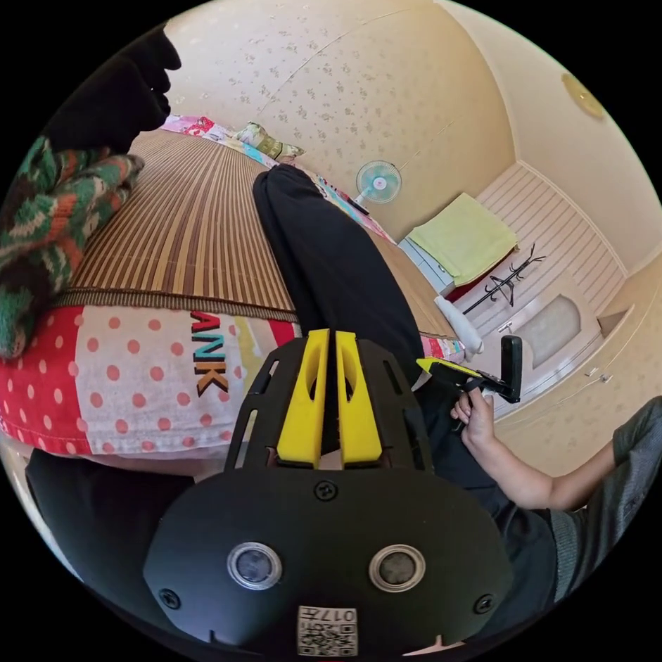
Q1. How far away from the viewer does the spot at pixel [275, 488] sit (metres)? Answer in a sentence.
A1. The spot at pixel [275, 488] has a depth from the camera of 0.05 m.

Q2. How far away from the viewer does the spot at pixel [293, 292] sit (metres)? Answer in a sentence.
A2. The spot at pixel [293, 292] has a depth from the camera of 0.32 m.

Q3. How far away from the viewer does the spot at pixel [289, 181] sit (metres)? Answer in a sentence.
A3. The spot at pixel [289, 181] has a depth from the camera of 0.74 m.

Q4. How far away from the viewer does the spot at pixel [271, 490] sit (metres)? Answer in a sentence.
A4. The spot at pixel [271, 490] has a depth from the camera of 0.05 m.

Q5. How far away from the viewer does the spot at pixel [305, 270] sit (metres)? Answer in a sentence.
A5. The spot at pixel [305, 270] has a depth from the camera of 0.35 m.

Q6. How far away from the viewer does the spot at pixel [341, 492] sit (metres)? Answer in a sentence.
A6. The spot at pixel [341, 492] has a depth from the camera of 0.05 m.

